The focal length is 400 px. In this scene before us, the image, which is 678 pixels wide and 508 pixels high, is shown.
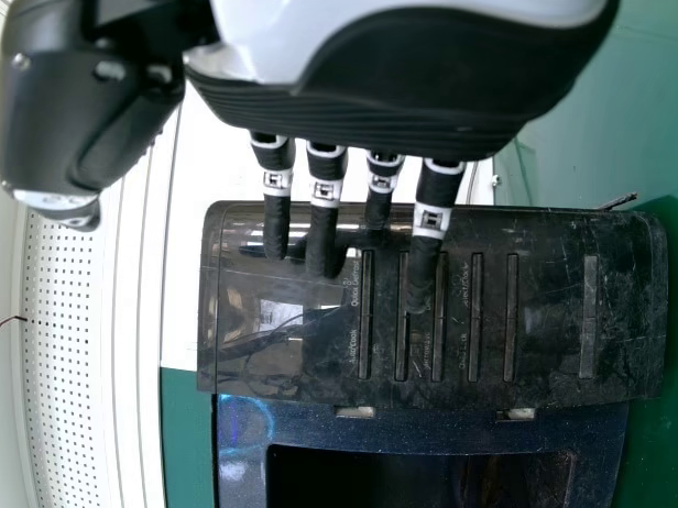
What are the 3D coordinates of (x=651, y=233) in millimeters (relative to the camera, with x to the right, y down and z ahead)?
(172, -9, 180)

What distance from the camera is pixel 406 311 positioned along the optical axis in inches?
7.63

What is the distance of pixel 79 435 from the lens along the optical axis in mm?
692

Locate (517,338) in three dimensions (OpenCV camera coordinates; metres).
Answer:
(0.088, 0.043, 0.186)

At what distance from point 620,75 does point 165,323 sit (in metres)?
0.747

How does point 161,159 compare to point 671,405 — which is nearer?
point 671,405

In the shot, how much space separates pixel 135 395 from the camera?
0.689 m

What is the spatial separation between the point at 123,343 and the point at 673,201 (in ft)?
2.714

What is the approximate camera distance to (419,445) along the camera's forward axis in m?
0.213

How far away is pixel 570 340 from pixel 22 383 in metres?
1.040

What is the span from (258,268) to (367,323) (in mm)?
62

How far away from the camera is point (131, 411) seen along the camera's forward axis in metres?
0.686

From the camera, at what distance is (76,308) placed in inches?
28.69

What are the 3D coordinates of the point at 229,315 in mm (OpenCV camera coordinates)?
(-57, 32, 204)

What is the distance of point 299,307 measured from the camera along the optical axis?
20.0 centimetres

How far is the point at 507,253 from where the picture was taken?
19.2 centimetres

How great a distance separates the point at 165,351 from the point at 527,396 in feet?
2.176

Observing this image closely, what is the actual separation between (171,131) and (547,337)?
2.507ft

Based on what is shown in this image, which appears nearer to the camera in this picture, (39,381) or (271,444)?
(271,444)

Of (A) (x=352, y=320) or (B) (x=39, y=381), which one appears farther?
(B) (x=39, y=381)

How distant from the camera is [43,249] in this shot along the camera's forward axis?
2.510ft
